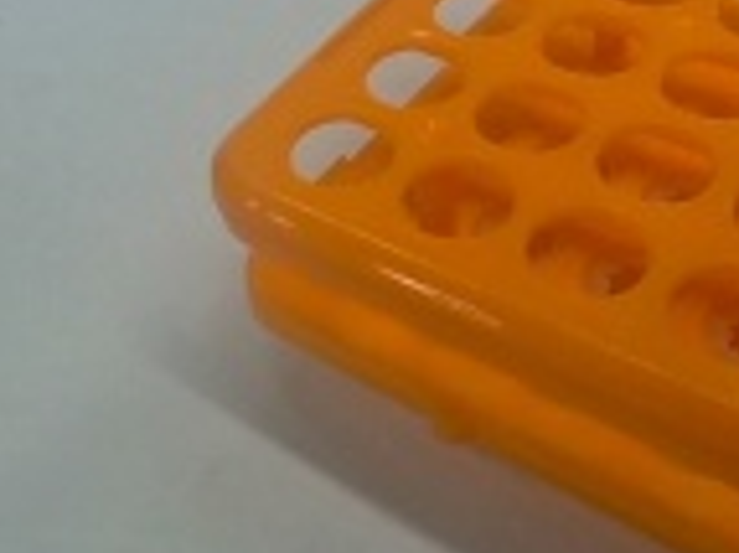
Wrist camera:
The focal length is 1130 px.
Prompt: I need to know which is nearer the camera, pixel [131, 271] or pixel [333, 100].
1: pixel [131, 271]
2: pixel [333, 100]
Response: 2

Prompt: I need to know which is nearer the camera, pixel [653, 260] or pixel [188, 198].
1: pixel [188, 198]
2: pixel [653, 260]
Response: 2

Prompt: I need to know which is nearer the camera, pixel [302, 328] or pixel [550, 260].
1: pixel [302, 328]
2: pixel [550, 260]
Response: 2

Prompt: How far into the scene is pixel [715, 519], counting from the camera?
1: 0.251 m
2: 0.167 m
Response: 2

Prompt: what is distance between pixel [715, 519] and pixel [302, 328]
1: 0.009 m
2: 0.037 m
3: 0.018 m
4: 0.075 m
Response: 4

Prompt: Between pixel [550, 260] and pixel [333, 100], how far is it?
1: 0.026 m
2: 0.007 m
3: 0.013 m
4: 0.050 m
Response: 4

